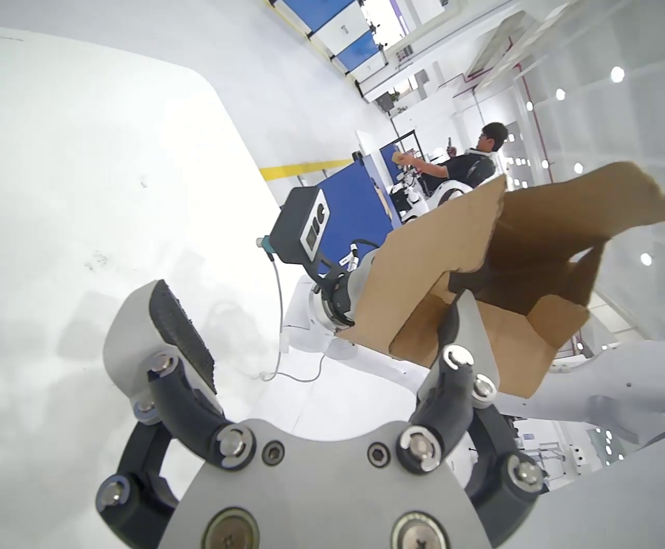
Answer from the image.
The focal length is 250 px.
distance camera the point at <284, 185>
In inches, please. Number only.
79.8
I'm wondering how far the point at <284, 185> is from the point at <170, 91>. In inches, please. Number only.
65.4
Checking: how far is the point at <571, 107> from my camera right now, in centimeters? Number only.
459.8
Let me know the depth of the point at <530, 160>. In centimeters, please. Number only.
595.6
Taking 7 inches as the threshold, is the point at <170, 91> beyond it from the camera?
yes
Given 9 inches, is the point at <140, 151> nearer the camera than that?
no
